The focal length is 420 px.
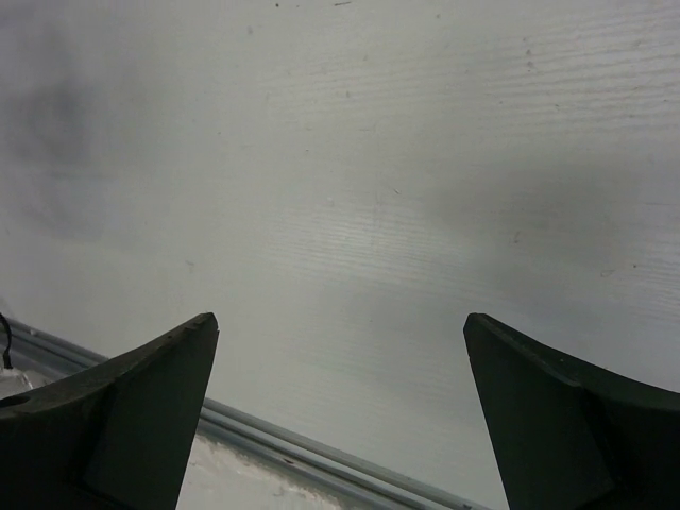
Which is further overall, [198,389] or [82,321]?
[82,321]

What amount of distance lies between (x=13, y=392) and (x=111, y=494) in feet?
1.779

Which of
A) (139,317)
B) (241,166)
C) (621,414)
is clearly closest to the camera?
(621,414)

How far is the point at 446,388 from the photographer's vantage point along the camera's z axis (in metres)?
0.231

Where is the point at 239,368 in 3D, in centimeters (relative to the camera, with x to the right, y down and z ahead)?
(-7.9, 8.3, 31.4)

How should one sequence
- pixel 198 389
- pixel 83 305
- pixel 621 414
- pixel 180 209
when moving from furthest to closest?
pixel 83 305 → pixel 180 209 → pixel 198 389 → pixel 621 414

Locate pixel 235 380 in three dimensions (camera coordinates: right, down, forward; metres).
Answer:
(-0.085, 0.095, 0.321)

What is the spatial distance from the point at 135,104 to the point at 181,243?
0.351 feet

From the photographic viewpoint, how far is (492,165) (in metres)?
0.193

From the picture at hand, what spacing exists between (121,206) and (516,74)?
1.008 feet

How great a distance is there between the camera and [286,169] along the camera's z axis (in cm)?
25.1

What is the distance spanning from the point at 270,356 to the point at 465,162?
18.6cm

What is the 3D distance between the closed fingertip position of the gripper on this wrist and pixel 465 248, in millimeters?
90

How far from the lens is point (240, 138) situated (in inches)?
10.36

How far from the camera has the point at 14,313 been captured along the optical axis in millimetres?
501

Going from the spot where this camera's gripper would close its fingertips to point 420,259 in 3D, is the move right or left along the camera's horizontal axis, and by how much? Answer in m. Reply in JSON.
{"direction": "right", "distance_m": 0.042}

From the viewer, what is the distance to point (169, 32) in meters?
0.273

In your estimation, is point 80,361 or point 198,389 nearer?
point 198,389

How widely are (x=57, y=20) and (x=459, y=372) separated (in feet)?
1.302

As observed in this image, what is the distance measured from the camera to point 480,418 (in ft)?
0.737

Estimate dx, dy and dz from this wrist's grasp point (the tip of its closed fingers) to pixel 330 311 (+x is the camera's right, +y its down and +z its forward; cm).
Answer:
(-0.7, 1.0, 11.0)

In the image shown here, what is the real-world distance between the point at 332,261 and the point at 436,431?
0.116 metres

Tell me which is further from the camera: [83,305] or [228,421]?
[83,305]

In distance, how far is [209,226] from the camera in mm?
295

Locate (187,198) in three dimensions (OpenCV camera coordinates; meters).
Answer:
(-0.113, -0.043, 0.300)

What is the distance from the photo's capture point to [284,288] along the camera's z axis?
273 millimetres

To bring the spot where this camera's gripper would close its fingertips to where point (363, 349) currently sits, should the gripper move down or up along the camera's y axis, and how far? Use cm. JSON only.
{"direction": "down", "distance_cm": 3.2}
